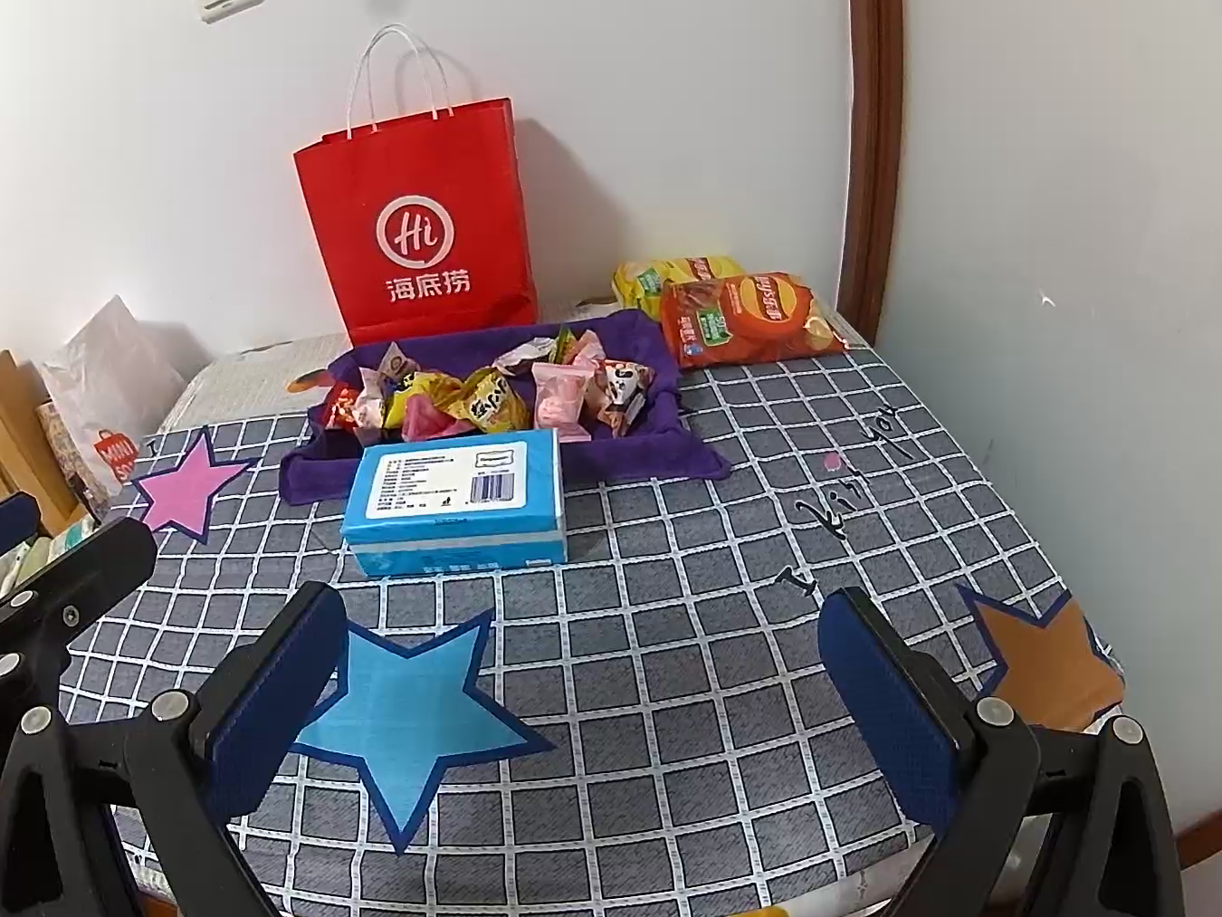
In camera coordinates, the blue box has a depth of 36.4 centimetres.
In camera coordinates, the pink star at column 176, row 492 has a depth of 47.5 centimetres.
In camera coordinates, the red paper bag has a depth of 52.0 centimetres.
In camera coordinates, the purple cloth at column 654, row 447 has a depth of 43.6 centimetres.
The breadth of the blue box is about 9.8 centimetres.
